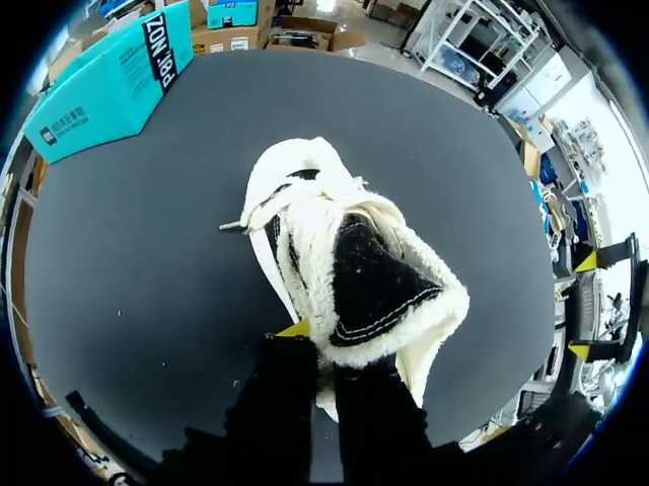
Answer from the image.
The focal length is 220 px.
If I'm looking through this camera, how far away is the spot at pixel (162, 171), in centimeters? I'd estimate 17.9 cm.
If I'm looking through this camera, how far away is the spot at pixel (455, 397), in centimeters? I'd estimate 17.3 cm.
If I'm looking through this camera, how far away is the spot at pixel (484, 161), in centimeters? I'd estimate 31.4 cm.
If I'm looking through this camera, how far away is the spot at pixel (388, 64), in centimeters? I'd estimate 176.5 cm.
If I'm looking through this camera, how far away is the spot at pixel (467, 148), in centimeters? I'd estimate 30.9 cm.
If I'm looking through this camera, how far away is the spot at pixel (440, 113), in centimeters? I'd estimate 32.4 cm.
